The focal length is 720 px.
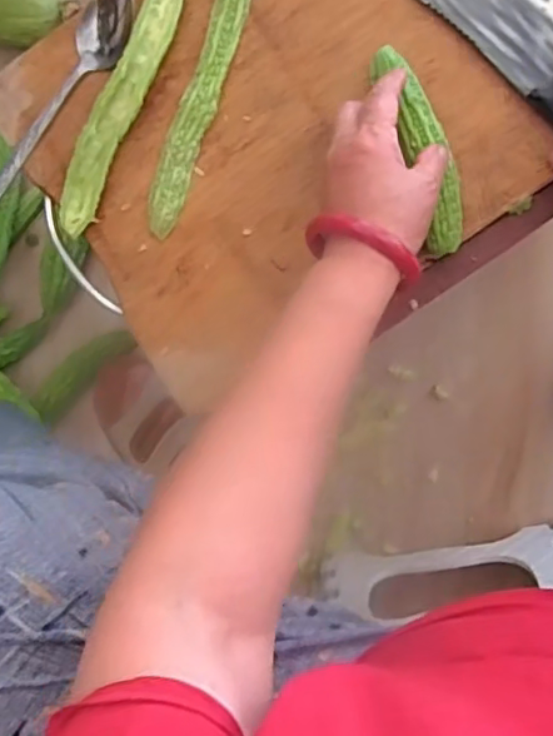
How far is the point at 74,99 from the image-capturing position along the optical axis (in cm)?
51.0

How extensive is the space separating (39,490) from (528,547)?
45.6 centimetres

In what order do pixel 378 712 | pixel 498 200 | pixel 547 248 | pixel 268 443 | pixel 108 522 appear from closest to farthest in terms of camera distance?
pixel 378 712, pixel 268 443, pixel 108 522, pixel 498 200, pixel 547 248

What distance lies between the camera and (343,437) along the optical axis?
0.73 metres

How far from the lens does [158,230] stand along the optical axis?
508 mm

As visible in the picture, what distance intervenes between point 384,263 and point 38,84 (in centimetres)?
30.4

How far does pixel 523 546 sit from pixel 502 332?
203mm

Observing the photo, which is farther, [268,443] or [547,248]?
[547,248]

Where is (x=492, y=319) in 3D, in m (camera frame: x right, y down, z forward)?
(0.216, -0.050, 0.713)

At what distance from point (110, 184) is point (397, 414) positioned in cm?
36.9

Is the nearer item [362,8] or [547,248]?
[362,8]

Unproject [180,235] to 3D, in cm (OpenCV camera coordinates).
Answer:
(-6.9, -9.6, 51.2)

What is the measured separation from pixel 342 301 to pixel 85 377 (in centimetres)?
42.5

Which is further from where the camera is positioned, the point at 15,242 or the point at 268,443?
the point at 15,242

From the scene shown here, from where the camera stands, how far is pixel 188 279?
1.686 ft

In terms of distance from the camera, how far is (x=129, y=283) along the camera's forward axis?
0.52 meters

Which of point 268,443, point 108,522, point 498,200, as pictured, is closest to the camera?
point 268,443

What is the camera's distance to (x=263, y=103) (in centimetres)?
49.6

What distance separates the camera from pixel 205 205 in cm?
50.8

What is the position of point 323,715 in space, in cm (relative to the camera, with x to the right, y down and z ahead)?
(1.8, 12.7, 27.7)

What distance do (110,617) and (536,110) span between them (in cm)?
39.6

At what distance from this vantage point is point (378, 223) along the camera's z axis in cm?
40.3

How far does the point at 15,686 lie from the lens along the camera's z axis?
361 millimetres
